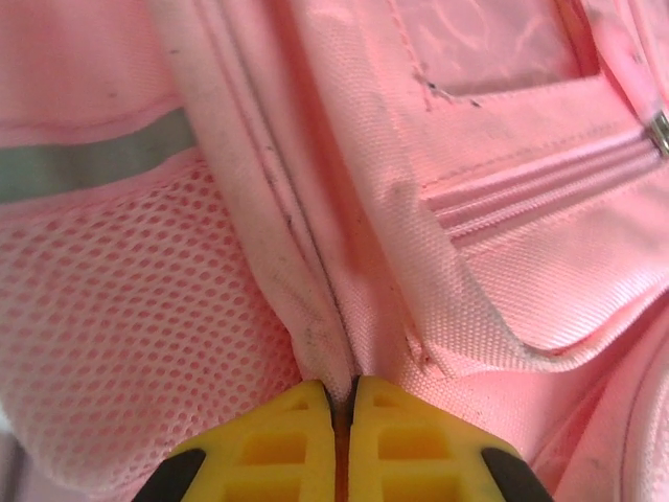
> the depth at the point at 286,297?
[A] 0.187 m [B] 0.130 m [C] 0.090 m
C
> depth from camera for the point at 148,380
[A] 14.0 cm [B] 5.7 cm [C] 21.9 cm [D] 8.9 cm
D
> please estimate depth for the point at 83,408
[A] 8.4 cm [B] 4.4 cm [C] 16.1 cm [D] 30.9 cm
A
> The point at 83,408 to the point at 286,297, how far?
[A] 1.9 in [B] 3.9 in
A
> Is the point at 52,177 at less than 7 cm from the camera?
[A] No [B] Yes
A
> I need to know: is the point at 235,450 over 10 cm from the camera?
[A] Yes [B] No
B
